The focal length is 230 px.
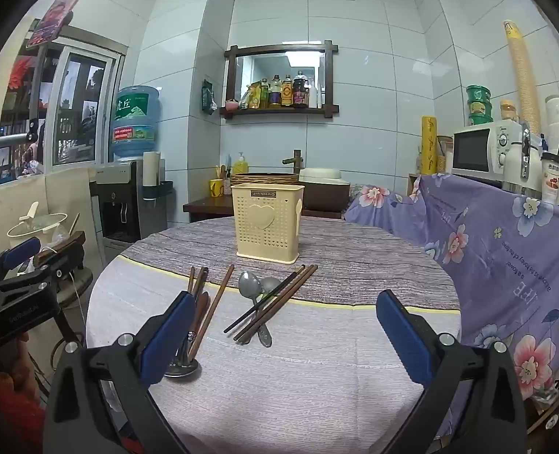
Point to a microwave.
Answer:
(482, 149)

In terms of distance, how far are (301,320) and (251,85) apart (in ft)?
4.665

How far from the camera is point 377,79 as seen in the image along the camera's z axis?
113.9cm

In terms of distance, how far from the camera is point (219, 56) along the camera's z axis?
1.168 m

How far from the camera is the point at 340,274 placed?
414 millimetres

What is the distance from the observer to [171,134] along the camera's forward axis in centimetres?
106.9

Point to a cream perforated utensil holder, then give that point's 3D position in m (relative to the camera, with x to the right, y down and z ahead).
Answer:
(268, 226), at (-0.022, -0.001, 0.449)

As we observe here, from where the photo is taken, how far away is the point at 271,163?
1.422 metres

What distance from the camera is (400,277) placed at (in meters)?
0.373

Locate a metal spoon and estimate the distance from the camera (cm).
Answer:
[182, 365], 18.8 cm

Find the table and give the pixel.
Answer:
(321, 376)

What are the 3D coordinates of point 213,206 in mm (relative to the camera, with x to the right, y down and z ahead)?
(-324, -99, 1070)

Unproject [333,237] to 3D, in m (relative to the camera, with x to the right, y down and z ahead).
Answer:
(0.148, 0.030, 0.610)

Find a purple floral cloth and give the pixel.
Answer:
(504,255)

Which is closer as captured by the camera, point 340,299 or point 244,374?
point 244,374

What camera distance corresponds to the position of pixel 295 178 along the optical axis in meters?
1.084

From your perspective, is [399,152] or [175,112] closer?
[175,112]

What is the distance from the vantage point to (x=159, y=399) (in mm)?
146

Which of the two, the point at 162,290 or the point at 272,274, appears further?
the point at 272,274

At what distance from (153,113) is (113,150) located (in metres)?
0.297

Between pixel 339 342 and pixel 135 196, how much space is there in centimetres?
106.8

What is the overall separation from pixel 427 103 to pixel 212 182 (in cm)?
154.1
